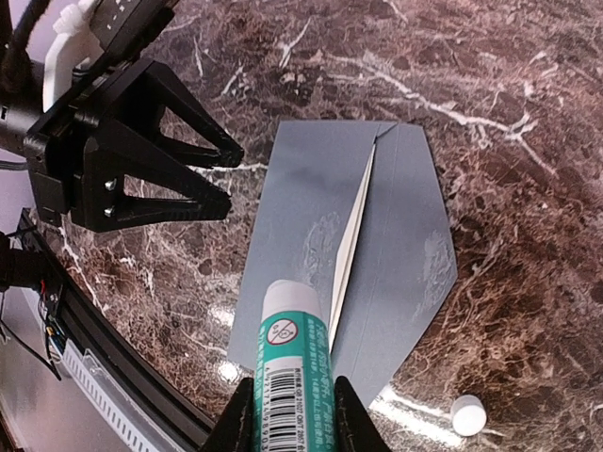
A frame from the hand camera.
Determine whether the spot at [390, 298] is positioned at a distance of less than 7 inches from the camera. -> nope
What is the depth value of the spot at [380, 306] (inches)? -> 8.7 inches
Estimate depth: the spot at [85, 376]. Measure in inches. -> 13.4 inches
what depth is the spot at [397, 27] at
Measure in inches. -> 10.2 inches
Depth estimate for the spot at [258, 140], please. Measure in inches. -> 11.6 inches
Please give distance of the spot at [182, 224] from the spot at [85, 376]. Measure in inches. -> 10.4 inches
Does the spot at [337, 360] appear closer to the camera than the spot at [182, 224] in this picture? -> yep
